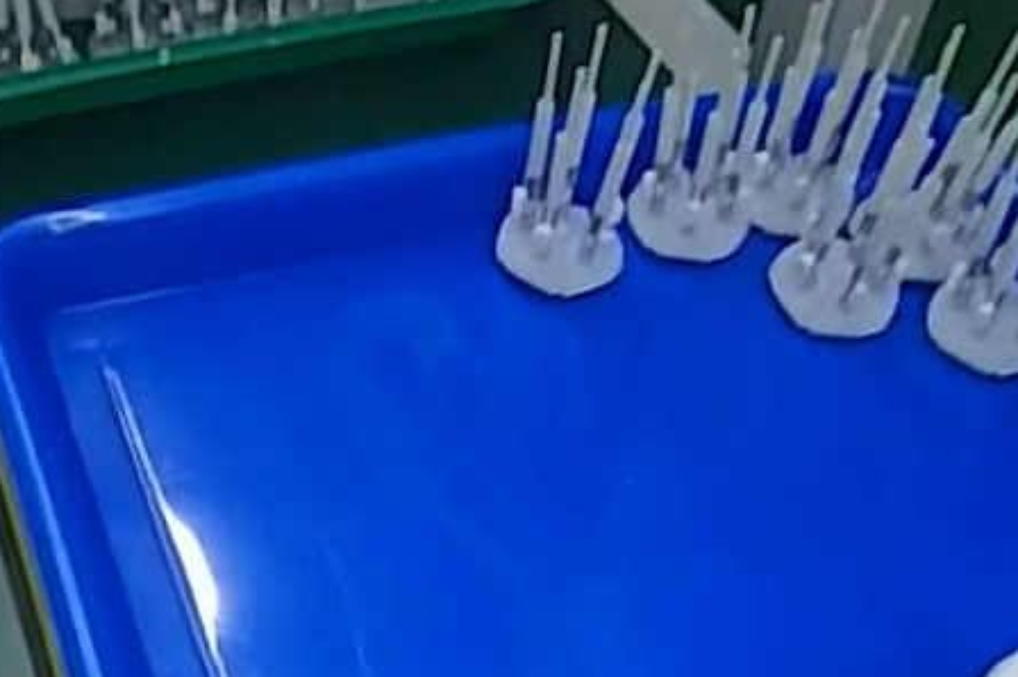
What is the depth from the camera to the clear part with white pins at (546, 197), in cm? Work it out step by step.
Opposite edges: (605, 25), (530, 290)
Real size across the line of sight ≈ 8.4 cm
Size in the image = √((605 − 530)² + (290 − 25)²) = 275 px
Focal length ≈ 1470 px
Distance = focal length × real size / size in the image = 1470 × 8.4 / 275 = 44.9 cm
